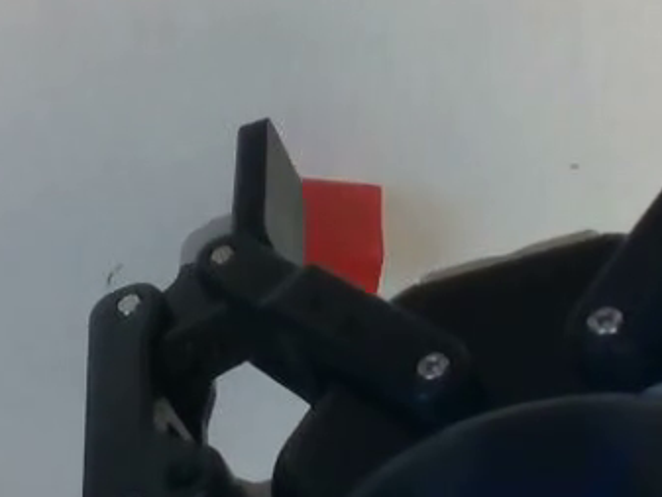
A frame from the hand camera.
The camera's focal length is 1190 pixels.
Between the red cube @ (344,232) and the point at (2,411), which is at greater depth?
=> point at (2,411)
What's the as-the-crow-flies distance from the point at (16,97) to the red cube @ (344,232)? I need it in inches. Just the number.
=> 6.0
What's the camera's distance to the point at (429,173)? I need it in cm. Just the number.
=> 53.9
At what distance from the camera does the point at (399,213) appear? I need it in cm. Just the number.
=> 55.4
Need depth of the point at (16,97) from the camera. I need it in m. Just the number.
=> 0.517
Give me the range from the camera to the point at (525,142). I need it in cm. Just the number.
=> 52.7
